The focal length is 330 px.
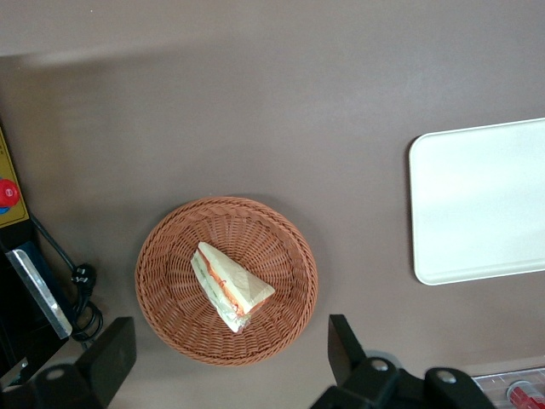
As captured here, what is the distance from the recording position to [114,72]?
1.675ft

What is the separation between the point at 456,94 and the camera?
1.718ft

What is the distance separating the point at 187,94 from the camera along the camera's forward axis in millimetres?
519

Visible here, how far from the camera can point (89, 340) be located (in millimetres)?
588

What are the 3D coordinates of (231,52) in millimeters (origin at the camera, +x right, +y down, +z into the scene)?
(-67, -241, 507)

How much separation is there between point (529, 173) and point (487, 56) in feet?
0.671

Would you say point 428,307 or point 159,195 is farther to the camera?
point 428,307

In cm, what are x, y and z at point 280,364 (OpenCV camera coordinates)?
(1.1, 29.5, 62.5)

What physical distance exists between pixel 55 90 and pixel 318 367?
657mm

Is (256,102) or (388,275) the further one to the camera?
(388,275)

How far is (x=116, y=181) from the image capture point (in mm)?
546

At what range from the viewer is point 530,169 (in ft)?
1.797

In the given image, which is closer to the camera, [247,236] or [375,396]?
[375,396]

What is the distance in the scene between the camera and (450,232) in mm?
569

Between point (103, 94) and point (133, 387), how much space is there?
536 mm

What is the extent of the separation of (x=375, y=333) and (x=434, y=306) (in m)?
0.120

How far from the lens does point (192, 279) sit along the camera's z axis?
570 millimetres
